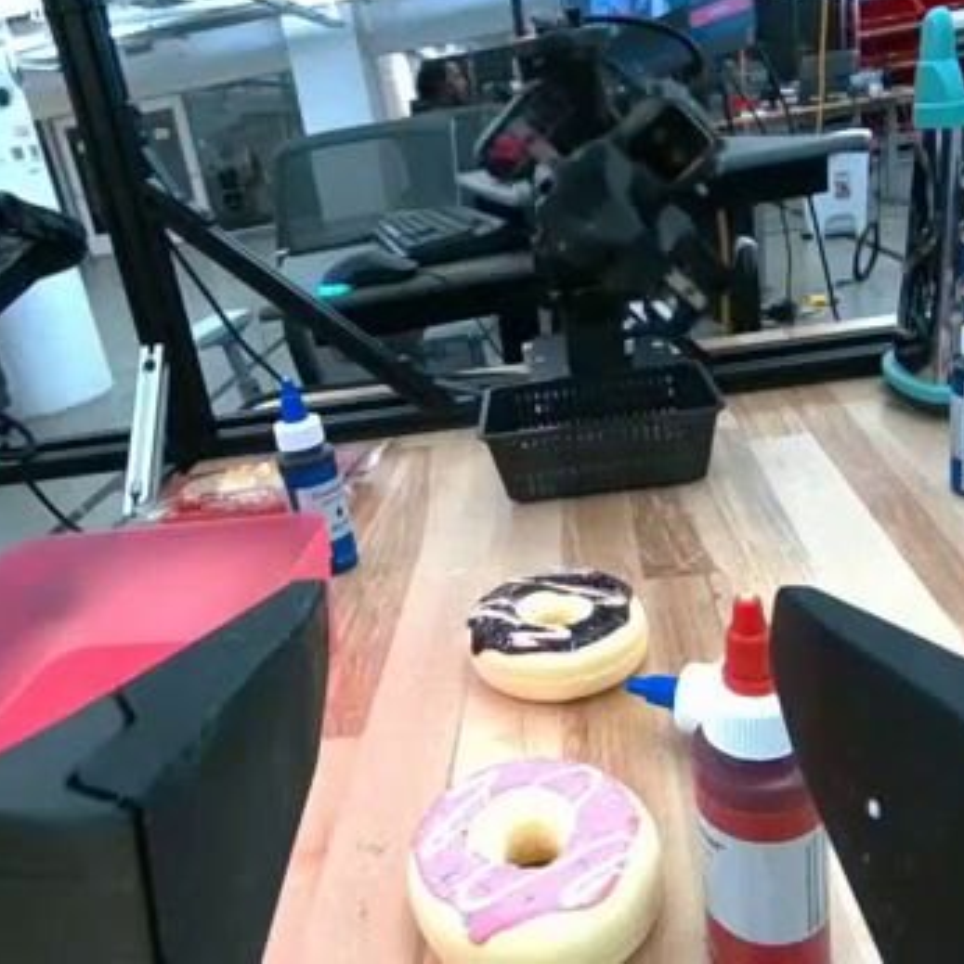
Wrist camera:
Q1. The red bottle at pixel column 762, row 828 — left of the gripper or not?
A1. No.

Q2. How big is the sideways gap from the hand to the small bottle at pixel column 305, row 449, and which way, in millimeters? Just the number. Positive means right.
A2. -106

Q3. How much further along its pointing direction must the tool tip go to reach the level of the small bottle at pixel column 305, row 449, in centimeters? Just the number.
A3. 39.8

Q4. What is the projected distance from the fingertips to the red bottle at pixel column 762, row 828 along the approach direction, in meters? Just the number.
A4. 0.076

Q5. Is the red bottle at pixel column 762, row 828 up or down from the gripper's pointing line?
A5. down

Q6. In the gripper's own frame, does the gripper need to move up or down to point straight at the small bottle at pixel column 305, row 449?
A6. down

